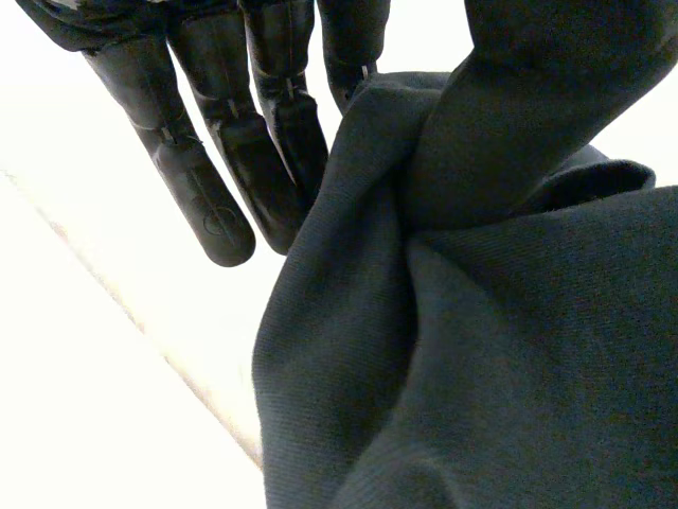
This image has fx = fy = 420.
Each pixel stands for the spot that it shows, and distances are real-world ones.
How much distance lies between the spot at pixel (153, 260) and the spot at pixel (197, 372), point to point?

That's roughly 5.4 inches.

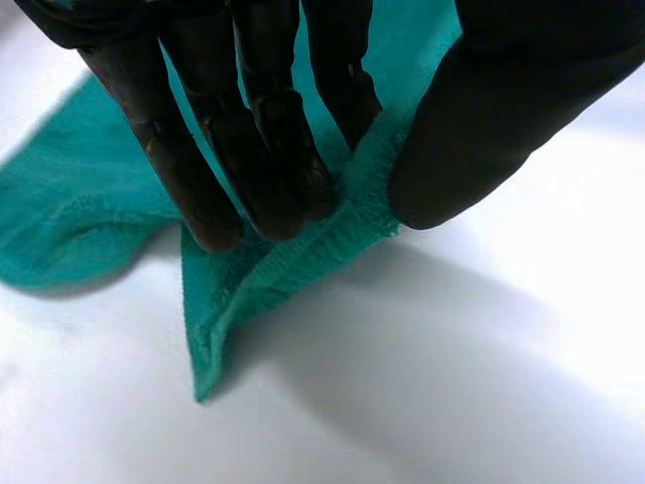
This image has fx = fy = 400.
How much distance lies between the spot at pixel (150, 426) and the spot at pixel (385, 414), point to point?

That's roughly 5.0 inches.

